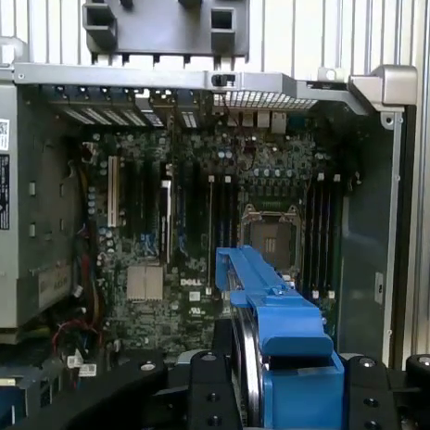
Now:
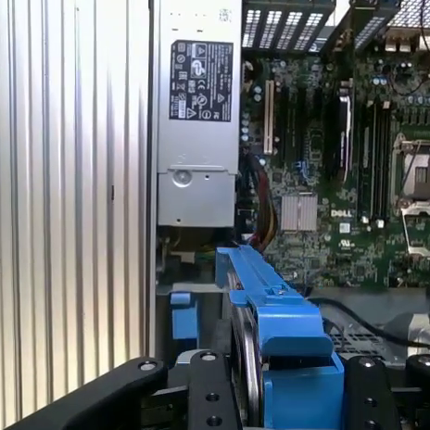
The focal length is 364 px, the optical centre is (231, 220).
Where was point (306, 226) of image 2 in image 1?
[153, 295]
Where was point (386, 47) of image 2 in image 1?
[229, 123]
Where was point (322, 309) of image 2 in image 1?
hidden
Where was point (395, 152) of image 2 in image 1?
[243, 223]
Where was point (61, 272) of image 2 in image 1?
out of view
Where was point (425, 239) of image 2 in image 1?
hidden
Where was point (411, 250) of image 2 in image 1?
hidden
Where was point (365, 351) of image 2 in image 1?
hidden
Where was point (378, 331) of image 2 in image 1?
hidden
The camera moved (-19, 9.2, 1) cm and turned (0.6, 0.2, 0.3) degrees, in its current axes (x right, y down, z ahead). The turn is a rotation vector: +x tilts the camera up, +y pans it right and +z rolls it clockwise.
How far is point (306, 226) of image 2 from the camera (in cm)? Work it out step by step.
Same point in image 1: (153, 295)
Lens distortion: small
Corrected for the turn = (153, 295) rotated by (-0.6, -0.2, -0.3) degrees = (152, 299)
Disparity in x = 152 − 306 = -154 px
Pixels from centre = 152 − 231 = -79 px
Depth = (focal length × move right − pixels from centre × move ahead) ÷ disparity = (364 × (-19) − (-79) × 1) ÷ (-154) = (-6916 − (-79)) ÷ (-154) = -6837 ÷ (-154) = 44.4 cm
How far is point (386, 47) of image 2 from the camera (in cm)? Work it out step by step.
Same point in image 1: (229, 123)
Lens distortion: small
Corrected for the turn = (229, 123) rotated by (-0.6, -0.2, -0.3) degrees = (227, 127)
Disparity in x = 227 − 386 = -159 px
Pixels from centre = 227 − 231 = -4 px
Depth = (focal length × move right − pixels from centre × move ahead) ÷ disparity = (364 × (-19) − (-4) × 1) ÷ (-159) = (-6916 − (-4)) ÷ (-159) = -6912 ÷ (-159) = 43.5 cm
